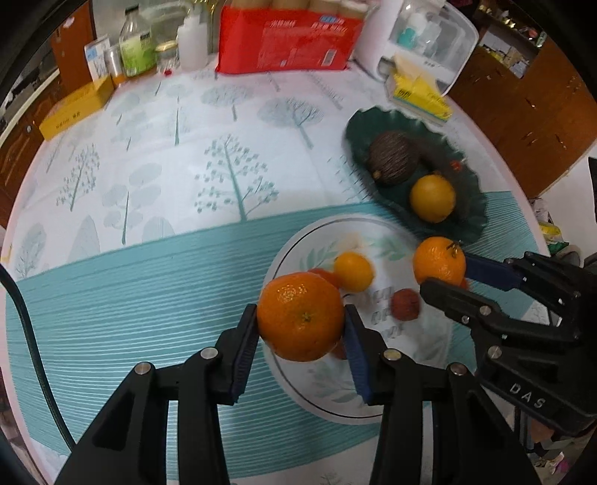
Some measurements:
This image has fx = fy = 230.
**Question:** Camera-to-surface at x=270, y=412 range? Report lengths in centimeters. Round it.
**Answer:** about 15 centimeters

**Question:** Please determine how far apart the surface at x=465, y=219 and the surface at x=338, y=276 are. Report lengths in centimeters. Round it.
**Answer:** about 20 centimeters

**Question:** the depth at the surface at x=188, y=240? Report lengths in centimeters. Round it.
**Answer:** about 19 centimeters

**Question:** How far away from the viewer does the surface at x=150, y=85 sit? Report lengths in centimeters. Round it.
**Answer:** about 29 centimeters

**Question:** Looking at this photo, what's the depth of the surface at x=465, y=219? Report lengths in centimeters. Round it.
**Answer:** about 23 centimeters

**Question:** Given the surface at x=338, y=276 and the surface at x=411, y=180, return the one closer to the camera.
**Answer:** the surface at x=338, y=276

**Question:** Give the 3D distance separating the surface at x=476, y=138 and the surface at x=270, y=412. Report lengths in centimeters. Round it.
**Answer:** about 70 centimeters

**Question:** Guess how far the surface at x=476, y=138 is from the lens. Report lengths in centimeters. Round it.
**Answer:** about 40 centimeters

